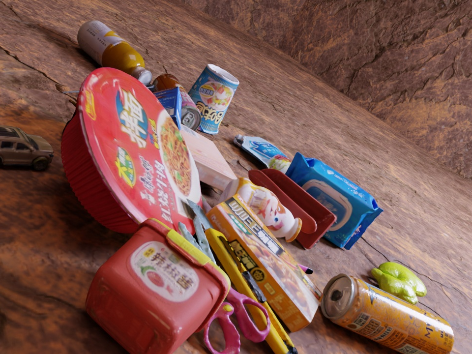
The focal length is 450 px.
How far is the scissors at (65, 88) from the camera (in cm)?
75.5
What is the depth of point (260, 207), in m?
0.566
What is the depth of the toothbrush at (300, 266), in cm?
55.3
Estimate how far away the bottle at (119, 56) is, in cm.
87.7
